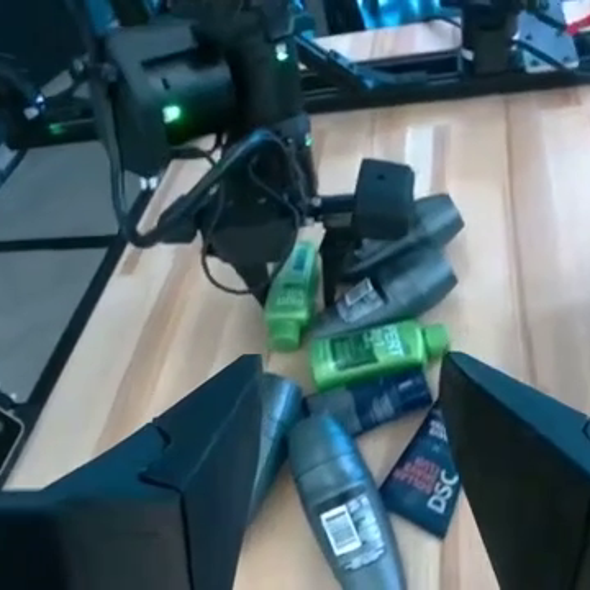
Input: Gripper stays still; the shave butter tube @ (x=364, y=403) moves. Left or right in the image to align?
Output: left
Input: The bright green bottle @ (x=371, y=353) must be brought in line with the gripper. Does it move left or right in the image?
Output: left
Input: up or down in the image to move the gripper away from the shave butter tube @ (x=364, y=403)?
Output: up
